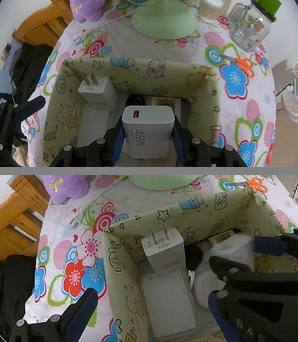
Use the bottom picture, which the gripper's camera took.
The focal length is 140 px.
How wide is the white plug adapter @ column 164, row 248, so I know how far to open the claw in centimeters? 3.8 centimeters.
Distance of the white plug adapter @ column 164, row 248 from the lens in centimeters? 13.3 centimeters.
